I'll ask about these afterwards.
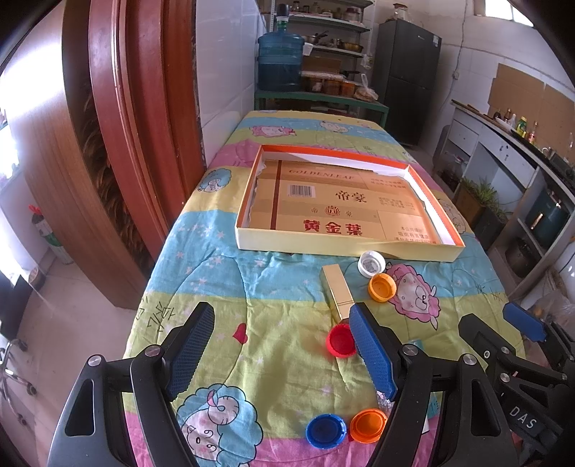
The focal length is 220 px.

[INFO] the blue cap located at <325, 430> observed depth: 0.12 m
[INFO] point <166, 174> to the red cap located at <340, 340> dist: 0.33 m
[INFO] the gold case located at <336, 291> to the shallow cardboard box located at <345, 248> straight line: 0.06 m
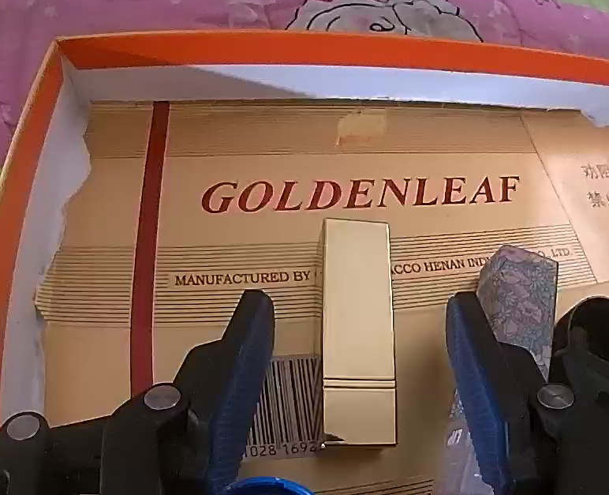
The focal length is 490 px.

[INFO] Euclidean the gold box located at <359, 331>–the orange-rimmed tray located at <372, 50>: 0.10 m
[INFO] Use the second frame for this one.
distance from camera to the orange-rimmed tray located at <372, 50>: 0.16 m
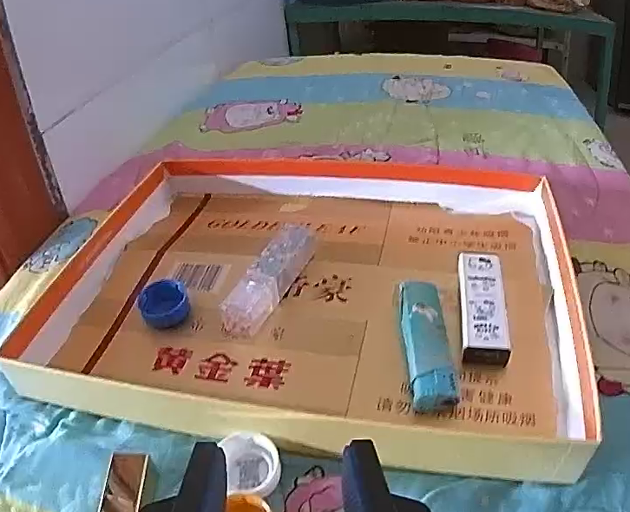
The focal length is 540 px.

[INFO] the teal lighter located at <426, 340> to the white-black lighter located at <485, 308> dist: 0.04 m
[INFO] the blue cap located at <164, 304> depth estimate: 0.31 m
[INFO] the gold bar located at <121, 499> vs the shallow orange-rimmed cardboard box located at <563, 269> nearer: the gold bar
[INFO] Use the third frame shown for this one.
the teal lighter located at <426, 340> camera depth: 0.26 m
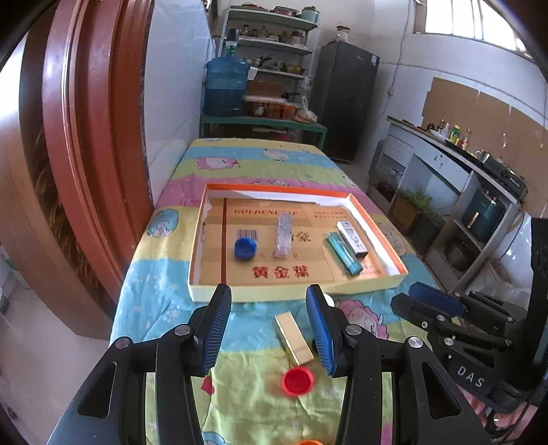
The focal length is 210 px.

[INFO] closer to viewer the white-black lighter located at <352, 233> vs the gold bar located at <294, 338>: the gold bar
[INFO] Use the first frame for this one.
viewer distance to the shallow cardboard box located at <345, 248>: 0.24 m
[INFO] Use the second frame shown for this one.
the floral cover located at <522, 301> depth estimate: 0.12 m
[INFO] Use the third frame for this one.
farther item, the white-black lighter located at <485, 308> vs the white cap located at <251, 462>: the white-black lighter
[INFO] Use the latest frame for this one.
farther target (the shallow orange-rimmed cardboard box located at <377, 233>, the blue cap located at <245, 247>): the shallow orange-rimmed cardboard box
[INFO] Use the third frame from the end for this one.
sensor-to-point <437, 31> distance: 0.21 m
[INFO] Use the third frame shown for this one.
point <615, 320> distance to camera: 0.28 m
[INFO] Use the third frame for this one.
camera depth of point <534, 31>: 1.98 m
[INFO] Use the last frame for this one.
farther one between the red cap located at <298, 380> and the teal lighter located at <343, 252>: the teal lighter
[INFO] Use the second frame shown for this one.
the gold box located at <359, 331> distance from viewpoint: 0.12 m
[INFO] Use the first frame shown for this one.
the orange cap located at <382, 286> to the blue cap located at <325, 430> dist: 0.15 m
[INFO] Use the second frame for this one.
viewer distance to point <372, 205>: 0.16 m
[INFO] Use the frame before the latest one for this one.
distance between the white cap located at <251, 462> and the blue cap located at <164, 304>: 0.13 m
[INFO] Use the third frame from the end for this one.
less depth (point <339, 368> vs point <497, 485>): point <497, 485>
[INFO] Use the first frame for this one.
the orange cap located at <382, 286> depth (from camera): 0.22 m
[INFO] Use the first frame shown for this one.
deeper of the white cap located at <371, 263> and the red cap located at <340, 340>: the white cap
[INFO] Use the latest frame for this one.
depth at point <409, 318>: 0.13 m
